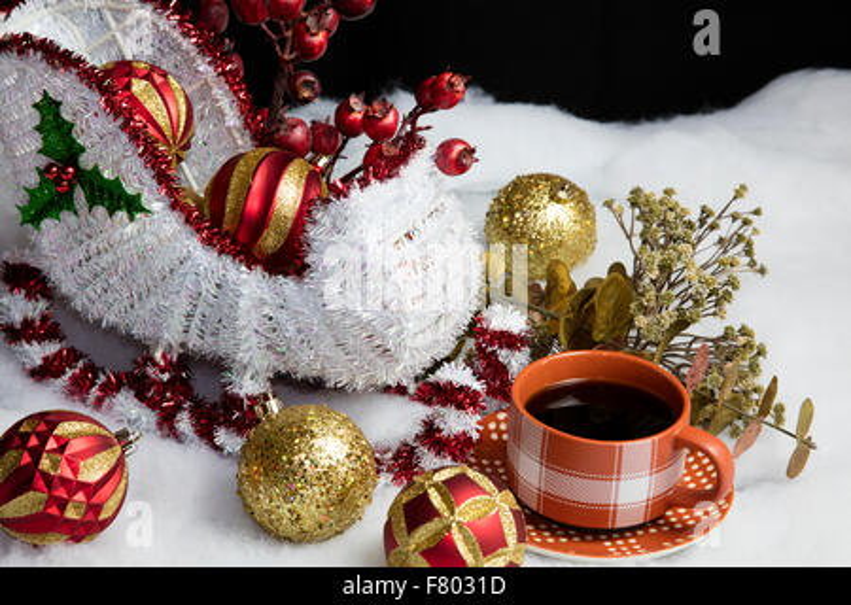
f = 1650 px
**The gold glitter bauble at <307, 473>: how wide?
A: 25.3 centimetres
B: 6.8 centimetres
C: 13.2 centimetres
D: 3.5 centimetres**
B

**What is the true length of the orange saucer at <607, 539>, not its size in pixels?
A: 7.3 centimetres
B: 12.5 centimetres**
B

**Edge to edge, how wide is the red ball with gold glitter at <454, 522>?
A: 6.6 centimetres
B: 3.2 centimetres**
A

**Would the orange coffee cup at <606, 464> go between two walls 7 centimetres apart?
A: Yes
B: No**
B

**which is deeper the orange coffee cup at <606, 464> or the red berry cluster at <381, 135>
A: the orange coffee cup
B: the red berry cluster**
B

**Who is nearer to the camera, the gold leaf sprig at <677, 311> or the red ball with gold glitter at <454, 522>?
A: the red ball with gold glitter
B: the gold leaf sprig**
A

